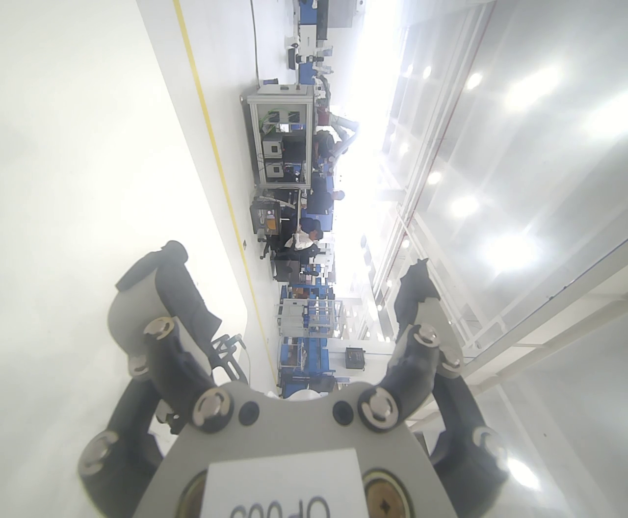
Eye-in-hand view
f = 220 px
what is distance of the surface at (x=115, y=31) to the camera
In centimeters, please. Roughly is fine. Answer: Looks like 29 centimeters.
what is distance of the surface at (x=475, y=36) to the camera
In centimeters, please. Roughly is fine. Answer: Looks like 475 centimeters.
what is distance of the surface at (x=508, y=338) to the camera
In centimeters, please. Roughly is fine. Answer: Looks like 398 centimeters.
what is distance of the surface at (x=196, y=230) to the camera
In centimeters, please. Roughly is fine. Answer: Looks like 52 centimeters.
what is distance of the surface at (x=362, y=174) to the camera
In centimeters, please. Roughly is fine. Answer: Looks like 704 centimeters.
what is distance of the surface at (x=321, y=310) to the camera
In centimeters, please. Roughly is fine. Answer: Looks like 695 centimeters.
